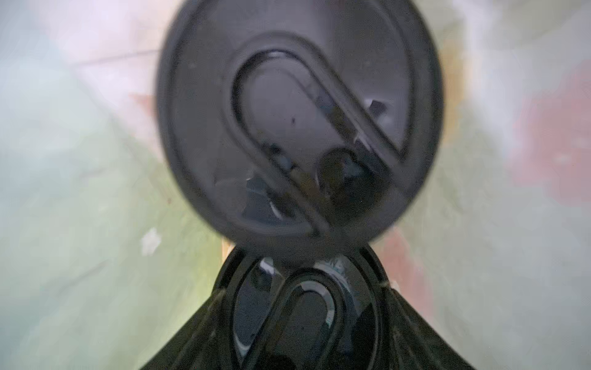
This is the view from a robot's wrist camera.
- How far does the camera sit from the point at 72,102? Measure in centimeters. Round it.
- 19 cm
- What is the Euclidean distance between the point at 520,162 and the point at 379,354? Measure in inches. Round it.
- 9 in
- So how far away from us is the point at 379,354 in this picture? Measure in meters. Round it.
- 0.08 m
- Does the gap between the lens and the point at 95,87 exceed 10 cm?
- yep
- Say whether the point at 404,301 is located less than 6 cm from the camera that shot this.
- nope
